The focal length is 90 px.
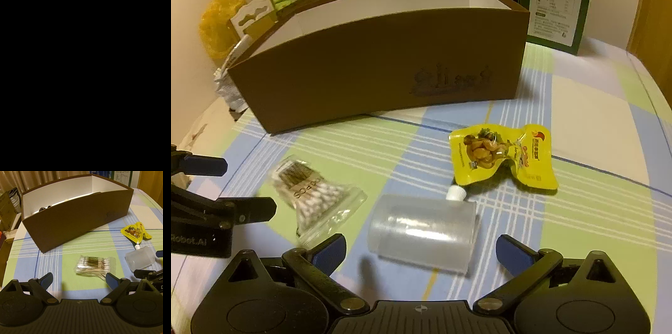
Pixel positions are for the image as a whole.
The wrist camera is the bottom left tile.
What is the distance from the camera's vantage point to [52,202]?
362 millimetres

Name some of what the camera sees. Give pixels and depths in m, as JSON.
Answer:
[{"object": "brown box", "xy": [80, 221], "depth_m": 0.223}]

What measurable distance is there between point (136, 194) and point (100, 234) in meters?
0.477

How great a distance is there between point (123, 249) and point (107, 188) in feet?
0.895

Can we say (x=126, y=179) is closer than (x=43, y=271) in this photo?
No

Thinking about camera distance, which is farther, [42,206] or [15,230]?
[15,230]

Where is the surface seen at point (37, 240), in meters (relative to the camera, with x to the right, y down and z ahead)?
(-0.101, -0.027, 0.195)

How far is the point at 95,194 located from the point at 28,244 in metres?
0.240

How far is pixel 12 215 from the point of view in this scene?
2.813 feet

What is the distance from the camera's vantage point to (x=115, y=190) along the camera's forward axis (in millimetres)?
284

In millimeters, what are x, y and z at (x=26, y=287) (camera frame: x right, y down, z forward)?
(-59, 38, 82)

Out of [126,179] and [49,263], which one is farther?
[126,179]

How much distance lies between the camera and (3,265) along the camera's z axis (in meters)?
0.451

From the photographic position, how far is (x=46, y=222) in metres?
0.173

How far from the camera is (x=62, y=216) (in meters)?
0.184

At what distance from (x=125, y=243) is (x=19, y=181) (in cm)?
152.1

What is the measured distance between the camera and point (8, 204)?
0.755 m

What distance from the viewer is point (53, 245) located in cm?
24.0
